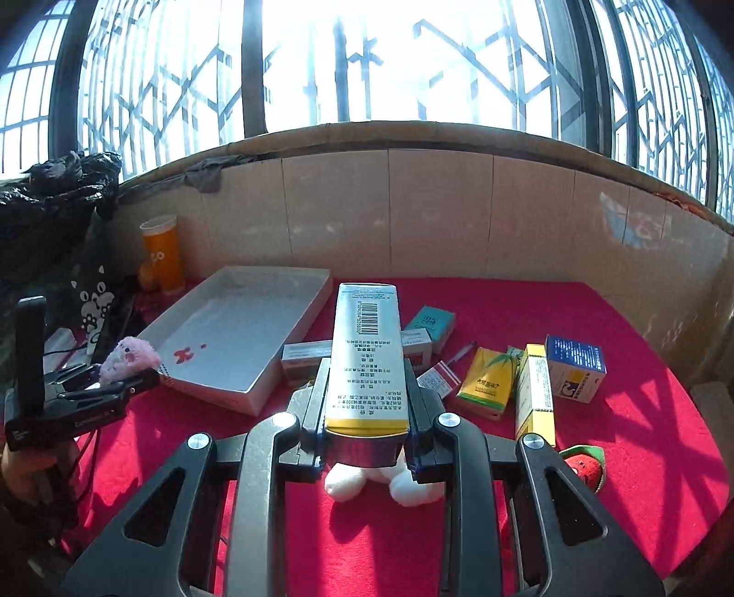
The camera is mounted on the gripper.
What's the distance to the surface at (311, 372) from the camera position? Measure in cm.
roughly 31.0 cm
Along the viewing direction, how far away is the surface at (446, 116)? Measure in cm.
roughly 58.2 cm
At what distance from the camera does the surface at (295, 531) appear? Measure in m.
roughly 0.167 m
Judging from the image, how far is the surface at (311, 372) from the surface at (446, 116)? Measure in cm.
roughly 66.3 cm
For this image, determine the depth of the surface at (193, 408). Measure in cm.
roughly 28.0 cm
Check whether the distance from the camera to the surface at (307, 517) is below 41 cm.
yes
